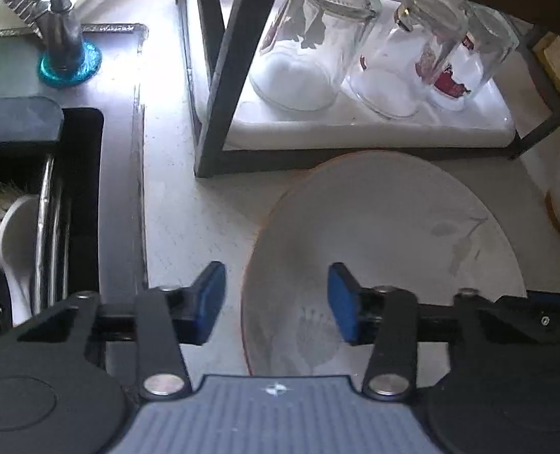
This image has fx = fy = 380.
* **point <247, 311> z distance from camera:** 16 cm
* **depth of point <393, 128>:** 24 cm
* **Euclidean point <150, 37>–point <354, 87>:** 15 cm
* **point <516, 234>-point <150, 37> closer to camera:** point <150, 37>
* **point <463, 329> depth (from camera):** 8 cm
* **further back: point <354, 87> or point <28, 112>:** point <354, 87>
* **point <463, 329> to point <247, 311> dist:** 10 cm
